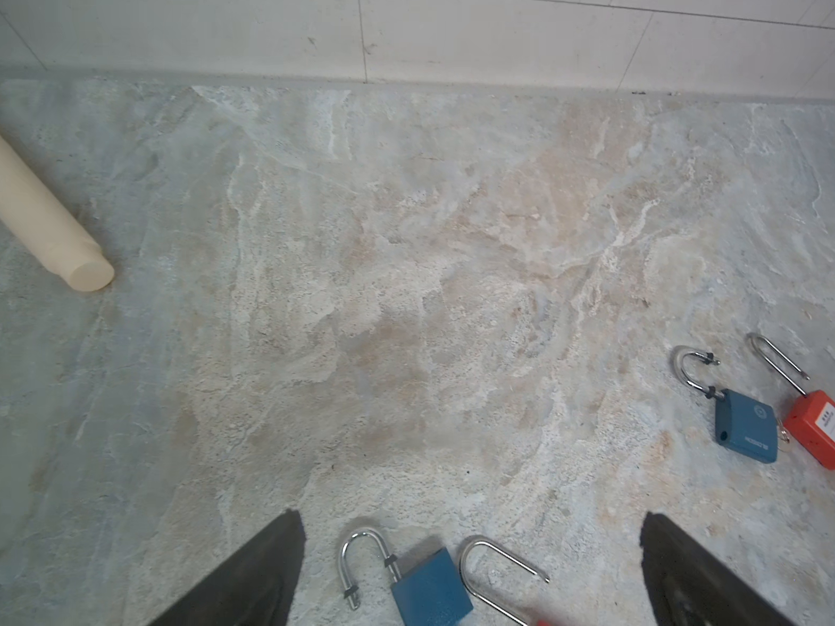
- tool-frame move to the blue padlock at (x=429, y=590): Left 21 mm, down 132 mm, forward 60 mm.
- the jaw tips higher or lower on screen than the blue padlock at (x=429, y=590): Higher.
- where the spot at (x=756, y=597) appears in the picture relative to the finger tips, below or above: Below.
